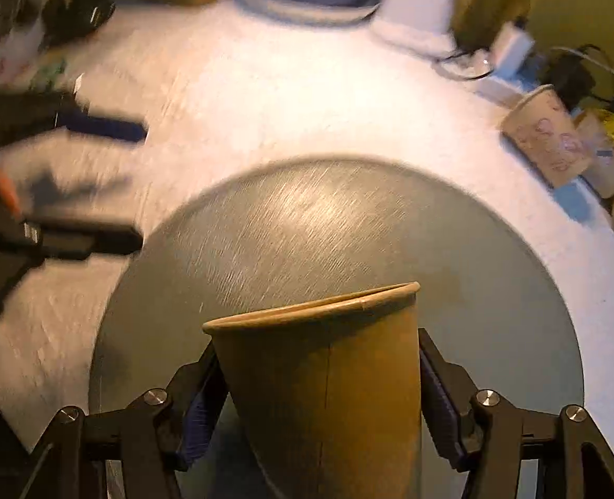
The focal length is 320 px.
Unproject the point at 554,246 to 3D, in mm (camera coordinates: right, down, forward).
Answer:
(201, -2, 206)

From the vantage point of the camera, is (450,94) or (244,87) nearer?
(244,87)

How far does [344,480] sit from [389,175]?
18.3cm

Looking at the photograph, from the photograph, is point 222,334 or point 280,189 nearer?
point 222,334

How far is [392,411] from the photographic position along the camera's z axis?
7.7 cm

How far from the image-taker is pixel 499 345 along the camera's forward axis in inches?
6.35

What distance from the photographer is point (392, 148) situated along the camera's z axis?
0.223 metres

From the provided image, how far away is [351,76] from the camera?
0.260 metres

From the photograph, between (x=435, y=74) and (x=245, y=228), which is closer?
(x=245, y=228)

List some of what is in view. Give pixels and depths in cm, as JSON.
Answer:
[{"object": "round grey mat", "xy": [325, 231], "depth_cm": 18.2}, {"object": "cup", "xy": [325, 404], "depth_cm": 7.2}]

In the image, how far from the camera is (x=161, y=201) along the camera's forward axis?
0.588ft

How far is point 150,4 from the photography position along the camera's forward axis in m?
0.295

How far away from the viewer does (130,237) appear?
4.32 inches

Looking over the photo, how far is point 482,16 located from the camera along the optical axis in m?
0.275

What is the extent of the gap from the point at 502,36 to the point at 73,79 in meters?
0.458

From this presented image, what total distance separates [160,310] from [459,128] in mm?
273

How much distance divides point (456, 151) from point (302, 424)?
240 millimetres

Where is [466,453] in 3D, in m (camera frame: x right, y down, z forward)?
(0.038, 0.050, 0.060)
